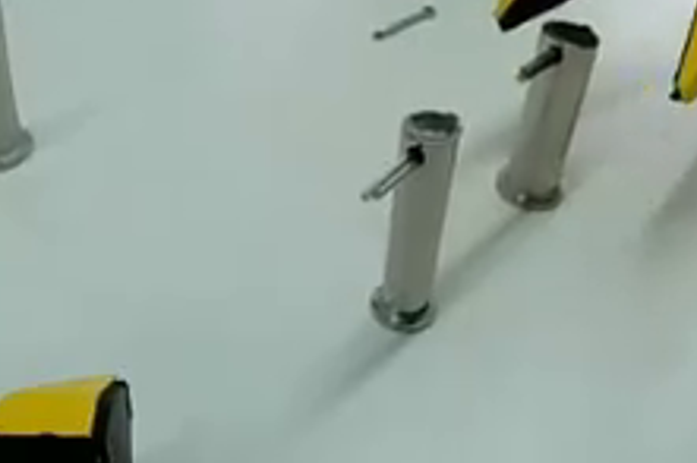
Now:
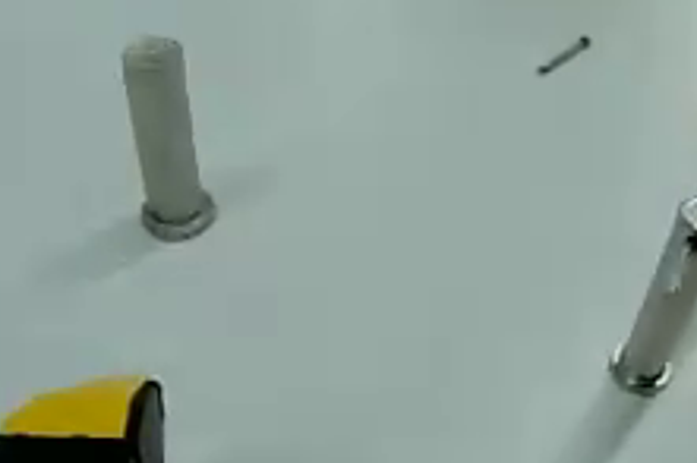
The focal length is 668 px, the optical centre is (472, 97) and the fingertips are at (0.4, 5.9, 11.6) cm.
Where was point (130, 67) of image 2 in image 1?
out of view
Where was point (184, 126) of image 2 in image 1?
[1, 61]
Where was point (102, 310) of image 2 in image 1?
out of view
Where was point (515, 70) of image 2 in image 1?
[354, 36]
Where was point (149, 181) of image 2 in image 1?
out of view
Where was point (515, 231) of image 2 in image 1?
[311, 176]
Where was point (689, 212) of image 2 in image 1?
[410, 123]
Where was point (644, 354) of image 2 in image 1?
[403, 289]
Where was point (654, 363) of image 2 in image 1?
[414, 300]
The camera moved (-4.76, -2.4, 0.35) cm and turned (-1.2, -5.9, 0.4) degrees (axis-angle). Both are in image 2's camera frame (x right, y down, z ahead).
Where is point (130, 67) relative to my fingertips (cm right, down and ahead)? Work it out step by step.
In image 1: out of view, so can't triangulate
Estimated depth ≈ 17.4 cm
Right of the camera ≈ -9.8 cm
Down from the camera ≈ -0.9 cm
From the fingertips = (right, down, depth) − fingertips = (-9.8, -0.9, 17.4) − (0.4, 5.9, 11.6) = (-10.2, -6.8, 5.8) cm
Between the fingers? no
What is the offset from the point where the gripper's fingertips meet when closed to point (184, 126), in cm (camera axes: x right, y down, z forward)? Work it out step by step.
In image 1: (1, 61)
Lens distortion: too large to triangulate
Estimated depth ≈ 19.3 cm
Right of the camera ≈ -8.9 cm
Down from the camera ≈ 0.9 cm
From the fingertips = (right, down, depth) − fingertips = (-8.9, 0.9, 19.3) − (0.4, 5.9, 11.6) = (-9.3, -5.0, 7.7) cm
Between the fingers? no
